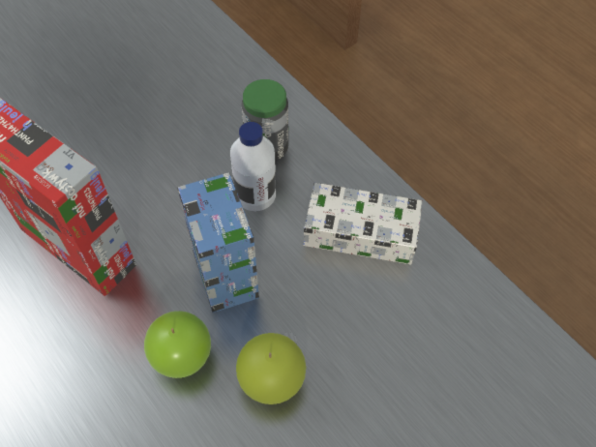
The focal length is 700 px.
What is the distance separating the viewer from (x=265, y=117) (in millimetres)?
948

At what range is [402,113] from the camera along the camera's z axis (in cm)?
213.2

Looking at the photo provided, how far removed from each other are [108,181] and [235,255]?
309mm

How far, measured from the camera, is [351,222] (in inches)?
36.59

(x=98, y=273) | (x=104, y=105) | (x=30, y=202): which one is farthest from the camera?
(x=104, y=105)

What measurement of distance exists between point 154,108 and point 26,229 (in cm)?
27.6

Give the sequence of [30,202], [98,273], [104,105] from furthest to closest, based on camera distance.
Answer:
[104,105]
[98,273]
[30,202]

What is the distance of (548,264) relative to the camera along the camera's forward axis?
73.64 inches

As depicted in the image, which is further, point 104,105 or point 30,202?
point 104,105

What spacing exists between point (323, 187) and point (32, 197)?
0.376 m

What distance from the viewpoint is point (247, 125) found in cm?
89.0

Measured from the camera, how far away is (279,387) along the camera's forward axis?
0.798m

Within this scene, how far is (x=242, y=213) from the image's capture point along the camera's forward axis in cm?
80.1

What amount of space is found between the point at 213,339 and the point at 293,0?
5.594 ft

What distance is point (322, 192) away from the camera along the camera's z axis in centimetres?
95.3

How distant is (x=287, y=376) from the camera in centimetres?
80.0

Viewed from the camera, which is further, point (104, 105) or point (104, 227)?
point (104, 105)

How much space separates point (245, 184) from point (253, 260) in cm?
14.5

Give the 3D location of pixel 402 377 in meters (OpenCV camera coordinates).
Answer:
(0.130, 0.191, 0.871)

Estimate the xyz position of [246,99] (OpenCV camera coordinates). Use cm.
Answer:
(-7.0, -16.8, 94.8)

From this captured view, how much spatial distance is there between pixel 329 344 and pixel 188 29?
23.69 inches

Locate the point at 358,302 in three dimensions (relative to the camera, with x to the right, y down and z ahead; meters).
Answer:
(0.079, 0.104, 0.923)
